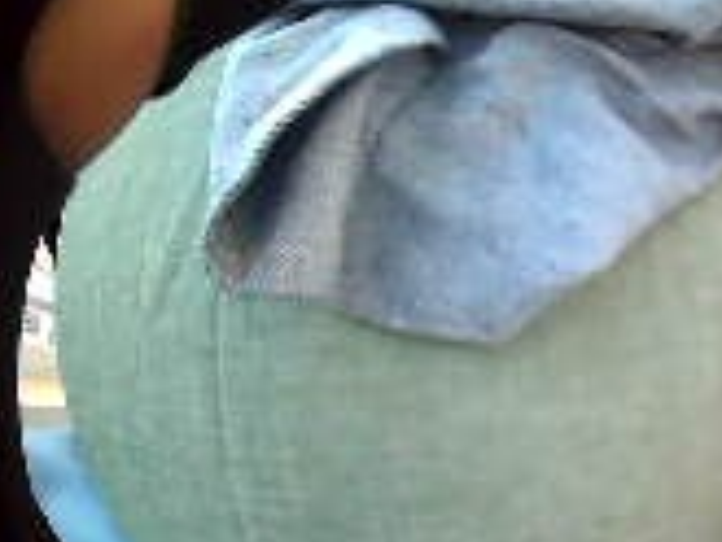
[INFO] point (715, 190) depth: 11.4 centimeters
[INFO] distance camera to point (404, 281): 13.4 centimeters
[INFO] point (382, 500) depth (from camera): 12.2 centimeters
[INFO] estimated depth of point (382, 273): 13.8 centimeters
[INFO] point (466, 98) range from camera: 13.7 centimeters
